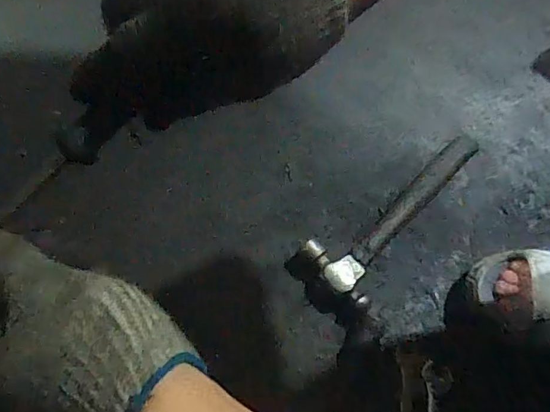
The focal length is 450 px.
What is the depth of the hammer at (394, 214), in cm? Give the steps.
Edge pixels: (311, 261), (478, 146)
Actual span across the line of sight ~ 28.3 cm
Apparent span = sqrt((478 - 311)**2 + (261 - 146)**2) = 203 px
Distance from the camera = focal length * actual span / apparent span = 450 * 28.3 / 203 = 62.7 cm
